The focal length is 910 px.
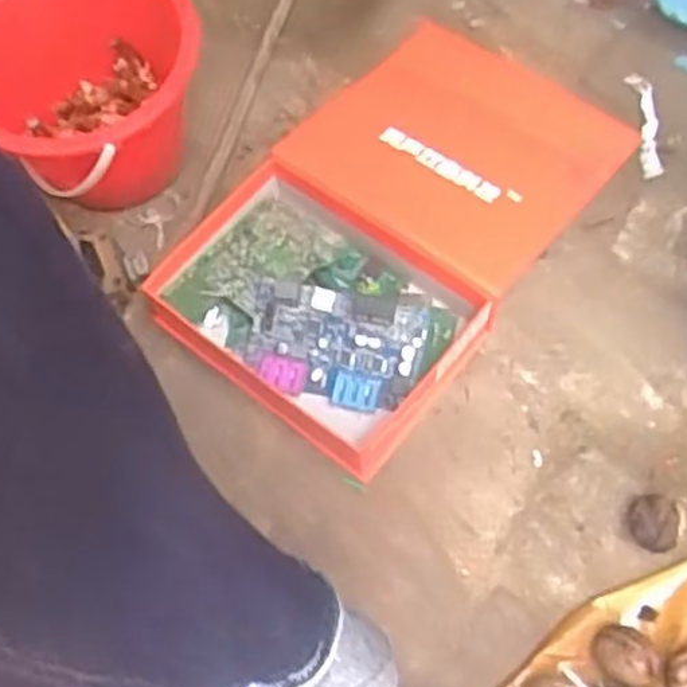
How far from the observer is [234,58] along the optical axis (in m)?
0.791

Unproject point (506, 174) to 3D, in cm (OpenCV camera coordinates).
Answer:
(12.2, -12.7, 68.2)

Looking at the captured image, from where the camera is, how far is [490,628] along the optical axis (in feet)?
1.904

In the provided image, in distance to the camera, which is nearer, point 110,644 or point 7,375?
point 7,375

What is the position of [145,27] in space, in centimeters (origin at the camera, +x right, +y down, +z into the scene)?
(-15.6, -25.0, 70.5)

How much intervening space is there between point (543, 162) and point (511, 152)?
0.082 feet

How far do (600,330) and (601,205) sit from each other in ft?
0.338

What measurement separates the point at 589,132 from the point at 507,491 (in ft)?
0.895

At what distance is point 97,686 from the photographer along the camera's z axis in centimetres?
30.6

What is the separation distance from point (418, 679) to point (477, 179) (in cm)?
35.5

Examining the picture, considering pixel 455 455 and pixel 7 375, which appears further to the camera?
pixel 455 455

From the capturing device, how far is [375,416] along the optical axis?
64.2cm

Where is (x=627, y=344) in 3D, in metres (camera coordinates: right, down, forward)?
(0.204, 0.001, 0.664)

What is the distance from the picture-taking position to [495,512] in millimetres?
618

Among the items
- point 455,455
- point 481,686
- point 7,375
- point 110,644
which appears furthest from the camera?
point 455,455

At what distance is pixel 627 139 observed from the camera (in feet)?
2.258

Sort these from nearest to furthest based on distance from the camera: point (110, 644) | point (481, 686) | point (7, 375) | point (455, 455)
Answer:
point (7, 375), point (110, 644), point (481, 686), point (455, 455)

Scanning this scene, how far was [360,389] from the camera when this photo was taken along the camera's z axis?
25.40 inches

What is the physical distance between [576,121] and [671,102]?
120 millimetres

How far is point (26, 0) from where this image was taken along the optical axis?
2.379 ft

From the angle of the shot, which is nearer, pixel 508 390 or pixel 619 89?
pixel 508 390

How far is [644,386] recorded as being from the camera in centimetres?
64.7

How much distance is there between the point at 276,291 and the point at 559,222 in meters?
0.216
